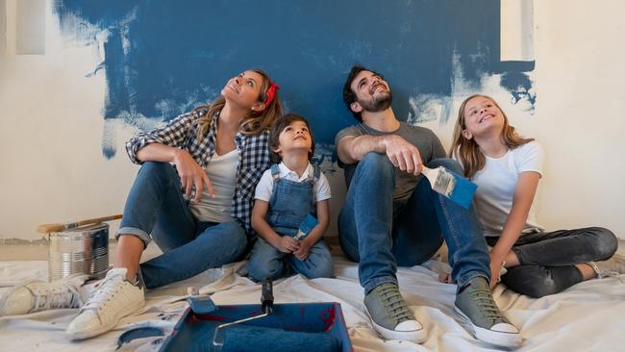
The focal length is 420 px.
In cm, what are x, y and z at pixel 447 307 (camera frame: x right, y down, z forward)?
(36, 35, 112)

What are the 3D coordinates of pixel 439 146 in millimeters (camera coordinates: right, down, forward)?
(506, -116, 1662)

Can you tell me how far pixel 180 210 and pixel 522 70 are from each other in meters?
1.53

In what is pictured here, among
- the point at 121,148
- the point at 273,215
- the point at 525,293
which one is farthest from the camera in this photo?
the point at 121,148

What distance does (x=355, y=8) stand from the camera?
181 centimetres

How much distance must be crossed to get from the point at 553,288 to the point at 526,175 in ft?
1.11

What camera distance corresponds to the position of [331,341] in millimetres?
787

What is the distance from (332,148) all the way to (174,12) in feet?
2.91

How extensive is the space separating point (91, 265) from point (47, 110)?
828 millimetres

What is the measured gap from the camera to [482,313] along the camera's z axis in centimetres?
95

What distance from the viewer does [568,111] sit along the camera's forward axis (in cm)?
182

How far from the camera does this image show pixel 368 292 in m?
1.04

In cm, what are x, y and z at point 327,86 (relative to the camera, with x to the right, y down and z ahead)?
(6, -39, 181)

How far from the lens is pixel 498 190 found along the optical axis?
4.58 feet

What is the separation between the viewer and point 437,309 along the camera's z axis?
1.07m

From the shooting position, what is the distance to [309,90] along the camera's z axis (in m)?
1.81

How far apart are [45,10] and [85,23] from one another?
0.58 feet

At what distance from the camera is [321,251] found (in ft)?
4.66

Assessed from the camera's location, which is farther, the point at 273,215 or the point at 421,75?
the point at 421,75

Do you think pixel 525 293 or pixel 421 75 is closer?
pixel 525 293

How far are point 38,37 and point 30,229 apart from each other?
2.70 ft

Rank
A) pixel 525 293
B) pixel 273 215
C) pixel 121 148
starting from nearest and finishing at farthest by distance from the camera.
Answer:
pixel 525 293 → pixel 273 215 → pixel 121 148

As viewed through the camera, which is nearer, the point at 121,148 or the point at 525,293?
the point at 525,293
